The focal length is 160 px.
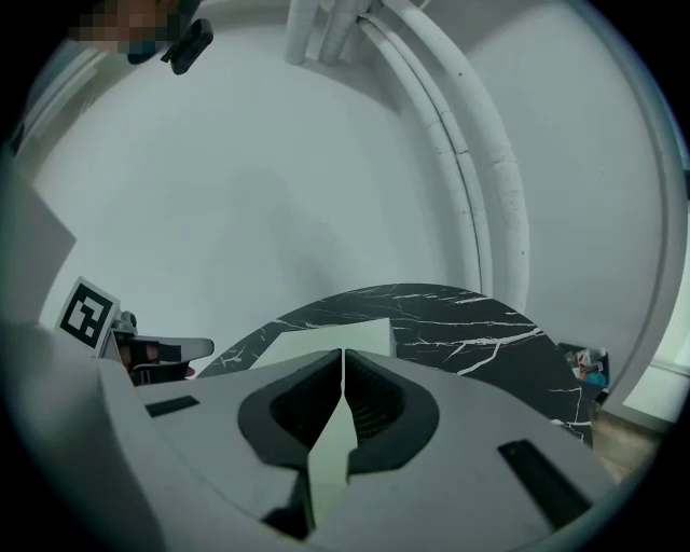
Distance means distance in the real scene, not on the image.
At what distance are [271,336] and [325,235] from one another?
0.417 m

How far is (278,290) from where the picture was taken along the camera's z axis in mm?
600

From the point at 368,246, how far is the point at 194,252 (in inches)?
27.41

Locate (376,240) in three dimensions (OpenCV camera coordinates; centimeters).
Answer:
(13.8, -14.5, 70.5)

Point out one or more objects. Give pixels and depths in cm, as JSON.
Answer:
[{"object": "sheet", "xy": [322, 343], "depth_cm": 24.3}]

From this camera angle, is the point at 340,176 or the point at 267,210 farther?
the point at 340,176

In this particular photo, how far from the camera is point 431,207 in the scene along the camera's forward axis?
30.83 inches

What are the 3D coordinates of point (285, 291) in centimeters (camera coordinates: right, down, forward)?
(-23.5, 7.0, 60.8)

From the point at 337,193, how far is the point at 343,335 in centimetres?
57.6

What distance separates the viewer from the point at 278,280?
59.7 centimetres

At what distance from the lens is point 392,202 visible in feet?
2.339

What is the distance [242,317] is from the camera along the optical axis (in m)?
0.558

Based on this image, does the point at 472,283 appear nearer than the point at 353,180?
Yes

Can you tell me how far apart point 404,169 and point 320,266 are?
0.644 metres

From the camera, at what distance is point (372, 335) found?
0.757ft

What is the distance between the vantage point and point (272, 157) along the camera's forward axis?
0.529m

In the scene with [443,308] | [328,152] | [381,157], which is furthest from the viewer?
[381,157]

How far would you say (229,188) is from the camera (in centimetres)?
49.3
